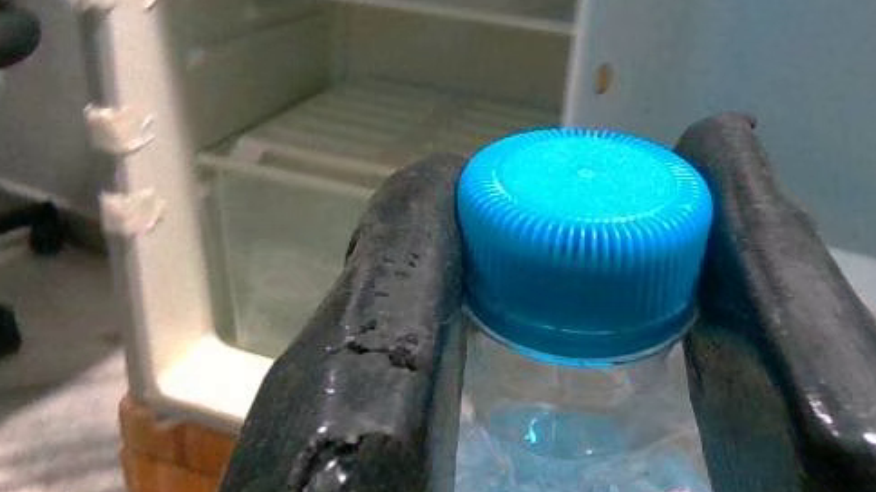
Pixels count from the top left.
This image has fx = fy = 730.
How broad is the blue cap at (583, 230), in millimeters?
26
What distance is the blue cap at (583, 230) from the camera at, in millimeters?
72
